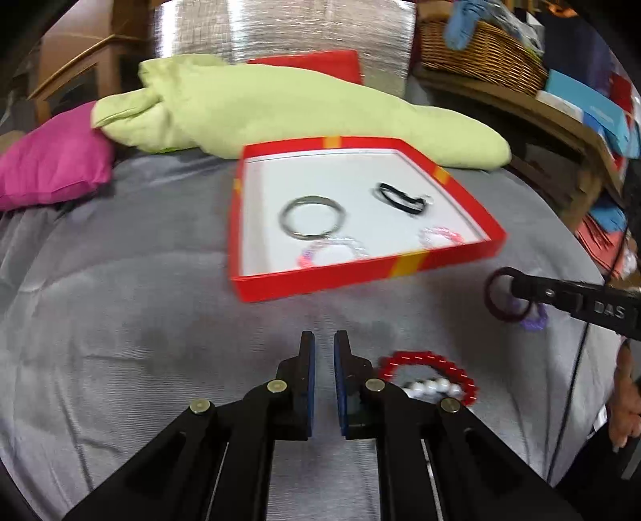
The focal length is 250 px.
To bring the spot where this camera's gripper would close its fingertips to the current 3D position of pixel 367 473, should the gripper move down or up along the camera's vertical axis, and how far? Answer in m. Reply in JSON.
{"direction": "down", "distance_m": 0.075}

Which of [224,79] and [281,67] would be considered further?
[281,67]

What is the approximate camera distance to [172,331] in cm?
15.4

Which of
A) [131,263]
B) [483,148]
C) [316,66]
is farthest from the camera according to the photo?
[316,66]

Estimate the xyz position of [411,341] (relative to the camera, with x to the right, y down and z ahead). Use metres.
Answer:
(0.063, 0.047, 0.158)

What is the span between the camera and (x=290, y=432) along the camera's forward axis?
0.211 feet

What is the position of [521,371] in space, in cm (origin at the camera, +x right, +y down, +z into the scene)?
(16.1, 7.7, 13.6)

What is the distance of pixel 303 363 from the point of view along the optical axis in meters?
0.090

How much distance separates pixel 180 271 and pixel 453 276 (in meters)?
0.247

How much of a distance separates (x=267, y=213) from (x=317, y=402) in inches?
7.51

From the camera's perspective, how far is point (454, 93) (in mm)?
593

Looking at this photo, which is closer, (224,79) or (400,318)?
(400,318)

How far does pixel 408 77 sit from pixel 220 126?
947mm

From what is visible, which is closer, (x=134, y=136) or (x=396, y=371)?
(x=396, y=371)

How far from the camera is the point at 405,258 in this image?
0.181 meters

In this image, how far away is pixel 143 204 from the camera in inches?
11.24

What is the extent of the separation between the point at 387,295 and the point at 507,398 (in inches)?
5.10

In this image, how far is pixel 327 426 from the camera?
0.397 ft

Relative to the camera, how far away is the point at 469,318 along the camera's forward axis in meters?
0.170

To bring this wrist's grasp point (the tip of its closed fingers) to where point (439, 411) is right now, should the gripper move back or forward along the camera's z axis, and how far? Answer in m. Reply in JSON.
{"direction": "back", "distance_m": 0.069}

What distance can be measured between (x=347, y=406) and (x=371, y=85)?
1.056m

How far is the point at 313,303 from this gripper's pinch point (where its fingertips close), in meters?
0.051

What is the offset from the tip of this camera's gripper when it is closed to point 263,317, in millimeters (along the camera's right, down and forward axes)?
(-40, -4, 40)

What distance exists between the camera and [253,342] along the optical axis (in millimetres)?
156

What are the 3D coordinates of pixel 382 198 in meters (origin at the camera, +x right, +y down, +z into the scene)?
(0.073, -0.089, 0.272)

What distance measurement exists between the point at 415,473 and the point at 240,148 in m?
0.405

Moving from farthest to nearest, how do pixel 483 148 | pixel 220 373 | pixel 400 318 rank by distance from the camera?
1. pixel 483 148
2. pixel 400 318
3. pixel 220 373
